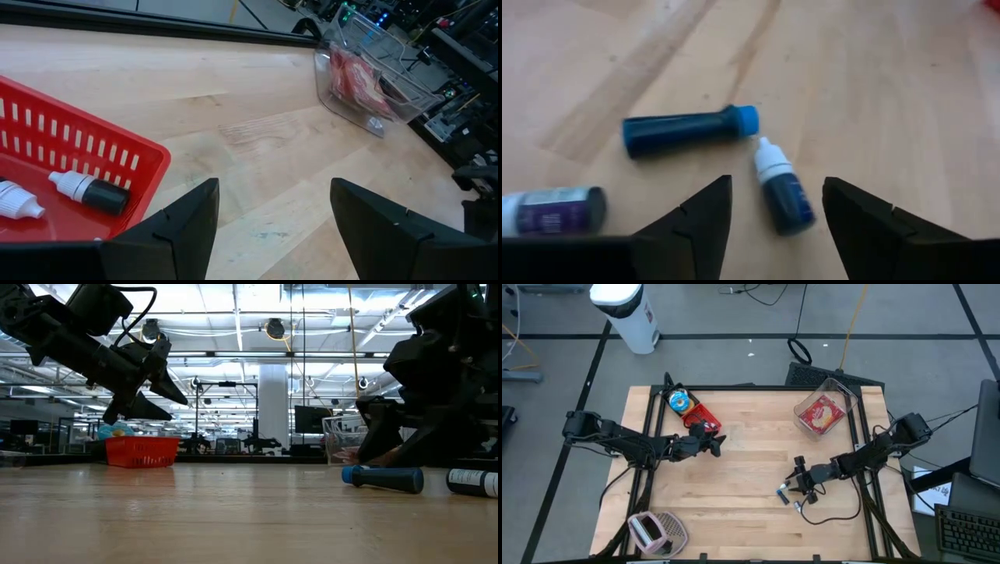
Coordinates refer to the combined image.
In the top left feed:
left or right to line up w/ the white tube near (15, 204)? left
Question for the scene: gripper goes 100 millimeters ahead in its facing direction — is the red packet near (354, 78) still beyond it? Write 1 for yes and 0 for no. 1
how much to move the arm left or right and up or down so it lines up with the red packet near (354, 78)
I need it in millimetres. right 170 / up 12
For pointing straight at the white tube near (15, 204), is the needed shift up or down in the camera frame? down
Robot, how far forward along the gripper's axis is the white tube near (15, 204) from your fingertips in millimetres? Number only. 19
